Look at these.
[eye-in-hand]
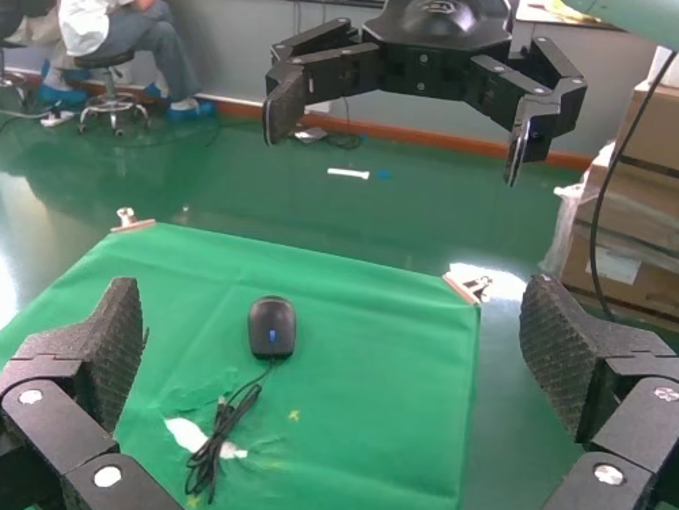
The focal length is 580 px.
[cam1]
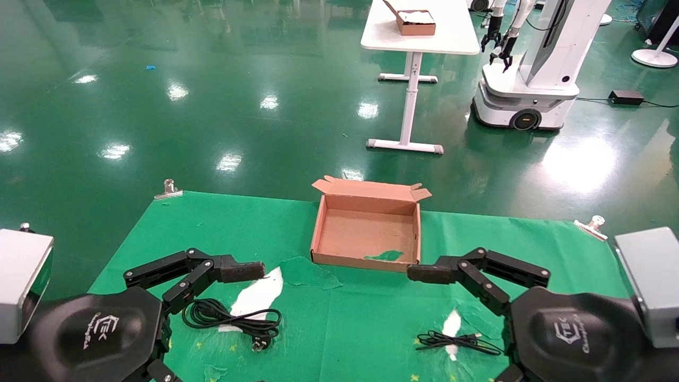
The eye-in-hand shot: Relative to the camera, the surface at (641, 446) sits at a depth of 3.7 inches.
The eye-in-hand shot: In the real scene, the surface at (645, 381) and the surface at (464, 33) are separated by 9.8 inches, point to point.
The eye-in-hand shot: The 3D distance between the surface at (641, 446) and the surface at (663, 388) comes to 0.8 inches.
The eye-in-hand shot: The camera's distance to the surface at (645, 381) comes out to 4.4 inches.
